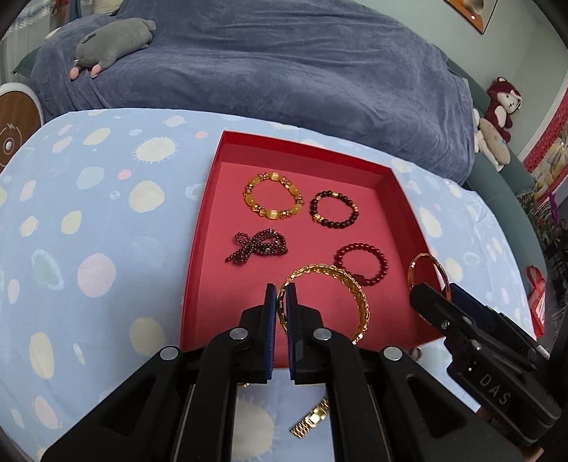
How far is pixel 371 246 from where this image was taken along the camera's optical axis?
0.852 ft

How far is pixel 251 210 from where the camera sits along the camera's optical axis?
0.25 metres

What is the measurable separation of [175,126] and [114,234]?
0.704 ft

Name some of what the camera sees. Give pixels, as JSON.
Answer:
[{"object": "gold chain bracelet", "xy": [360, 300]}]

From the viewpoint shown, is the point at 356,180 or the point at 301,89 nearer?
the point at 356,180

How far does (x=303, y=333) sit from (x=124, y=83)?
37.48 inches

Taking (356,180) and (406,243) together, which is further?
(356,180)

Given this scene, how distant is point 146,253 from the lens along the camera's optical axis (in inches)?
7.43

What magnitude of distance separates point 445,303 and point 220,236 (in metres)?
0.20

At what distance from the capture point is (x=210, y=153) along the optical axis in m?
0.29

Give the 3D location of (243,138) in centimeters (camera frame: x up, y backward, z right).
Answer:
(11.1, -25.6, -4.9)

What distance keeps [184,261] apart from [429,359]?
29.1cm

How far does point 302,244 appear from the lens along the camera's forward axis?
0.24 m

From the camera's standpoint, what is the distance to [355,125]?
768mm

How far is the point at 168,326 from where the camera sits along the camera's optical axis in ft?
0.52

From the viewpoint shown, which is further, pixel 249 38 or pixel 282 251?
pixel 249 38

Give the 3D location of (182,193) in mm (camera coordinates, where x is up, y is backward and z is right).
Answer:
(43, -240, -116)

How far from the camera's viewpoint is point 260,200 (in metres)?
0.26
